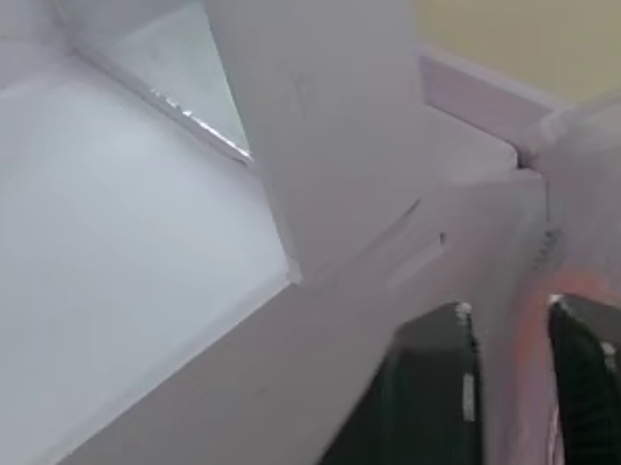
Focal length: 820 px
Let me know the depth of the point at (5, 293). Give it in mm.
190 mm

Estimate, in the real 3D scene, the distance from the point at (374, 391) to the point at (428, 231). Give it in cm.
10.5 cm

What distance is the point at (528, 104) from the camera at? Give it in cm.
19.1 cm

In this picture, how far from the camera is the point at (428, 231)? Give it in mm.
178 mm

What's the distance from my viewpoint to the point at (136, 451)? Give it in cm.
15.3 cm

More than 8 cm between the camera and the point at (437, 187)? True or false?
True

